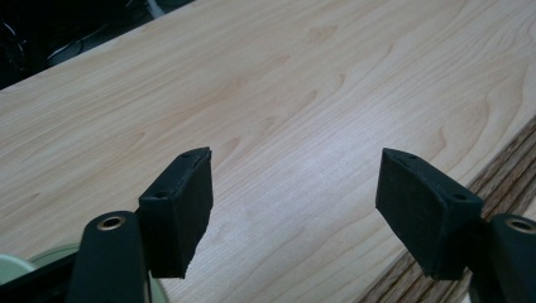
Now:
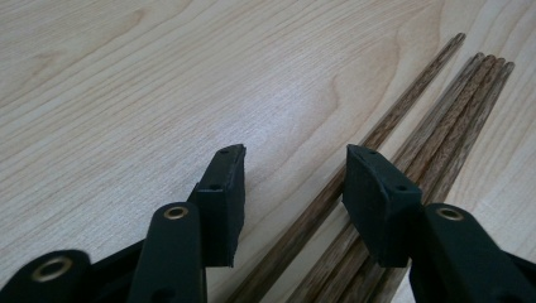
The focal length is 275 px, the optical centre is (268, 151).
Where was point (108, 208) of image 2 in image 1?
[316, 198]
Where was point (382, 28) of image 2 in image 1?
[474, 93]
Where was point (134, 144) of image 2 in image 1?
[324, 166]
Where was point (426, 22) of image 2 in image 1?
[510, 86]
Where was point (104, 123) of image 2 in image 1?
[306, 154]
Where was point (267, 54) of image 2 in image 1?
[394, 114]
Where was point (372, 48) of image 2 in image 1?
[467, 107]
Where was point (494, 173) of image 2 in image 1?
out of view
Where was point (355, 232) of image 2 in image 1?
on the gripper
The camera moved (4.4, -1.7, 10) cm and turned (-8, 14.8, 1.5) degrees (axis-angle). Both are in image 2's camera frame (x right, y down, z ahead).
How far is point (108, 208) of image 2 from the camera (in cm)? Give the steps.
Same point in image 1: (316, 198)
Lens distortion: small
Corrected for the turn = (316, 198) rotated by (8, -14.8, -1.5) degrees = (245, 158)
Shift in x = 245 - 108 = 137 px
Pixels from centre = 245 - 268 = -23 px
Depth = (focal length * move right - pixels from centre * move ahead) / shift = (275 * 4.4 - (-23) * 10) / 137 = (1210 - (-230)) / 137 = 1440 / 137 = 10.5 cm
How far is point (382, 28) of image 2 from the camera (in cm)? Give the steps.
Same point in image 1: (474, 93)
Lens distortion: small
Corrected for the turn = (474, 93) rotated by (8, -14.8, -1.5) degrees = (383, 58)
Shift in y = 58 - 28 = 30 px
Pixels from centre = 58 - 151 = -93 px
Depth = (focal length * move down - pixels from centre * move ahead) / shift = (275 * (-1.7) - (-93) * 10) / 30 = (-467.5 - (-930)) / 30 = 462.5 / 30 = 15.4 cm
